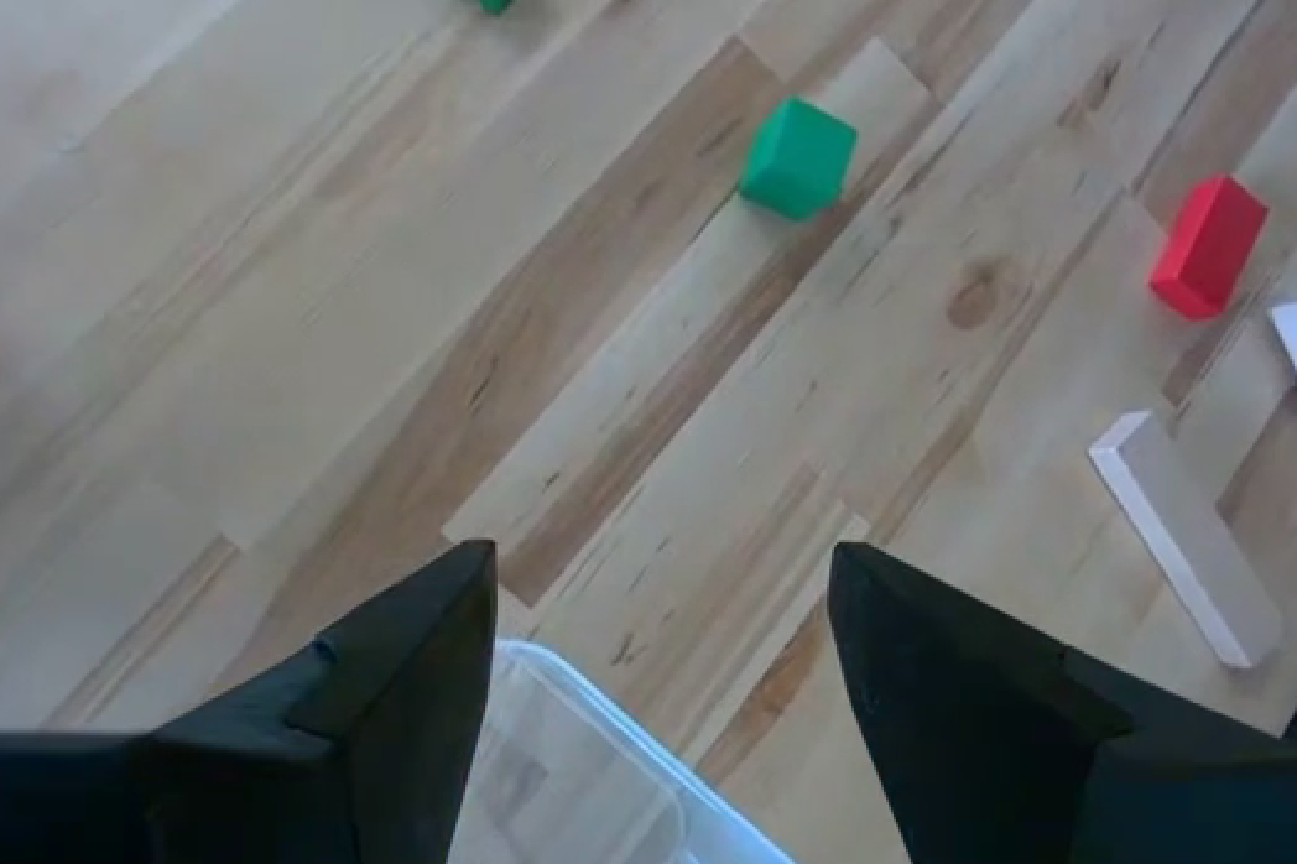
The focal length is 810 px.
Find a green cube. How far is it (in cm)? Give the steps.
Location: (793, 174)
Endpoints: (777, 212), (822, 113)
Span in the image = √((822 − 777)² + (212 − 113)²) = 109 px
Actual span ≈ 4.0 cm
Depth = focal length × actual span / span in the image = 810 × 4.0 / 109 = 29.7 cm
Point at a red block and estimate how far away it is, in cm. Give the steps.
Location: (1223, 214)
Endpoints: (1179, 311), (1237, 184)
Span in the image = √((1237 − 1179)² + (311 − 184)²) = 140 px
Actual span ≈ 6.4 cm
Depth = focal length × actual span / span in the image = 810 × 6.4 / 140 = 37.0 cm
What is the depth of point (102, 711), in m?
0.260
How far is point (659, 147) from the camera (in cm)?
31.9
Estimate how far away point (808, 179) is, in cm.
30.2
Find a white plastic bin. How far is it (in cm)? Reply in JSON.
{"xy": [585, 808], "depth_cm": 29.5}
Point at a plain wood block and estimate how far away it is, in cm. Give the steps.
Location: (1184, 533)
Endpoints: (1115, 424), (1264, 658)
Span in the image = √((1264 − 1115)² + (658 − 424)²) = 277 px
Actual span ≈ 12.8 cm
Depth = focal length × actual span / span in the image = 810 × 12.8 / 277 = 37.4 cm
